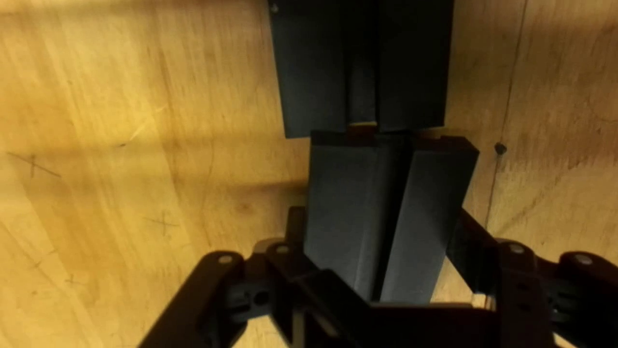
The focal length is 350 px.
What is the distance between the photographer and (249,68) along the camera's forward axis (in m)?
0.149

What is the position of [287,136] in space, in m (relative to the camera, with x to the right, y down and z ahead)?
(-0.009, -0.016, 0.139)

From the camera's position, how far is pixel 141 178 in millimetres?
175

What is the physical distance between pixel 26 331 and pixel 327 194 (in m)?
0.234

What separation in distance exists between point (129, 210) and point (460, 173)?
0.160m

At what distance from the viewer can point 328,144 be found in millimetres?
127

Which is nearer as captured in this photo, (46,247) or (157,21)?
(157,21)

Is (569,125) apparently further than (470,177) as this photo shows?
Yes

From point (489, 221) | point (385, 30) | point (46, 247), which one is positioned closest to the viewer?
point (385, 30)

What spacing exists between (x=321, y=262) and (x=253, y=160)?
0.058 meters

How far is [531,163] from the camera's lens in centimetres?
16.2

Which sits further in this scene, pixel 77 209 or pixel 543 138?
pixel 77 209

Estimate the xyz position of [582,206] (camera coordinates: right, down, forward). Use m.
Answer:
(0.131, 0.015, 0.170)

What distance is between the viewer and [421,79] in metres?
0.133

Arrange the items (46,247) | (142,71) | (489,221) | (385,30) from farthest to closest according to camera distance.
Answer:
1. (46,247)
2. (489,221)
3. (142,71)
4. (385,30)

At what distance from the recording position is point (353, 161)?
12.8 cm

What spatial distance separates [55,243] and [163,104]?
0.109 meters

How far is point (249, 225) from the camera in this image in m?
0.185

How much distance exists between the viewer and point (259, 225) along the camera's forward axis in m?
0.185

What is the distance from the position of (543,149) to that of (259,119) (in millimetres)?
128

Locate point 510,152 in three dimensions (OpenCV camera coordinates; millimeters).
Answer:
(90, -10, 160)

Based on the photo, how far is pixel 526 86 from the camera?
146 millimetres

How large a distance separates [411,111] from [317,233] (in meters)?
0.060
